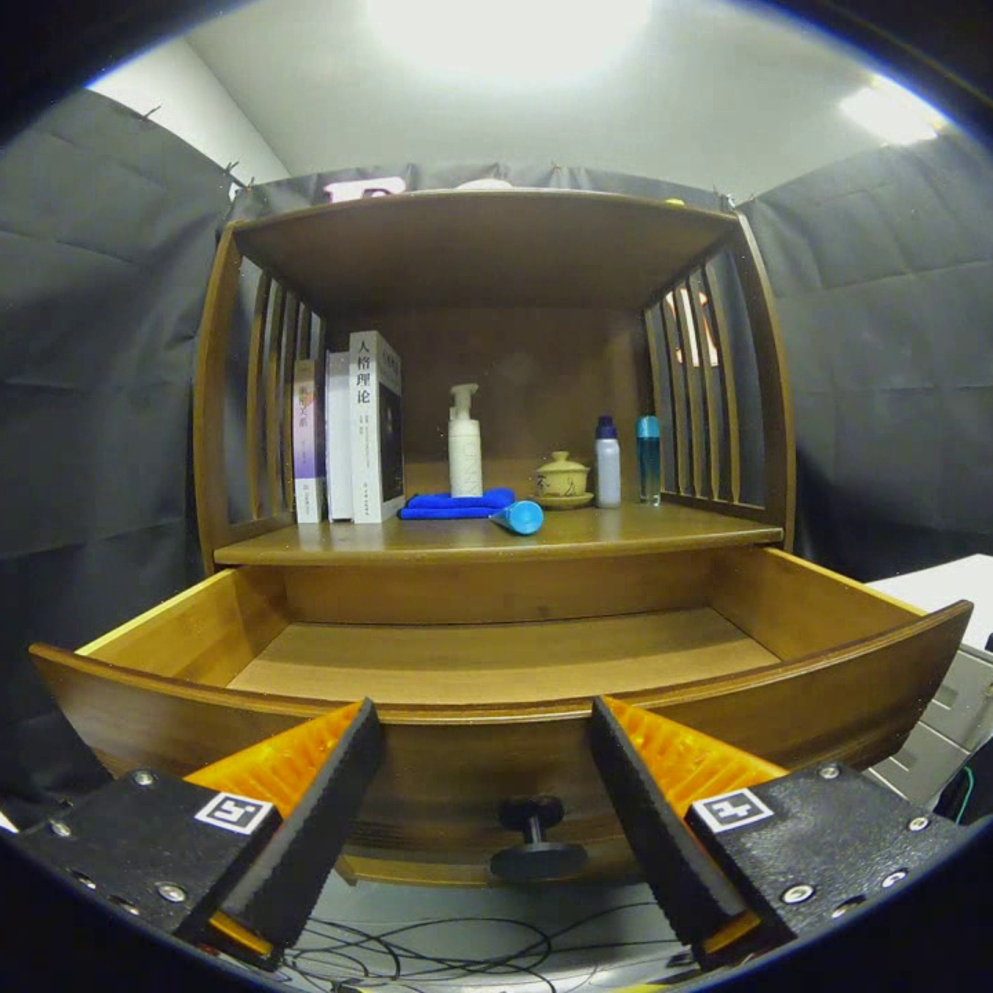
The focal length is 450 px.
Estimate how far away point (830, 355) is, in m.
0.895
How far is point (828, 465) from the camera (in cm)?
94.2
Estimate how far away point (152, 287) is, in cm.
76.7
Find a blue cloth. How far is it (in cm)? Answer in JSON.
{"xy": [430, 505], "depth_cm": 56.0}
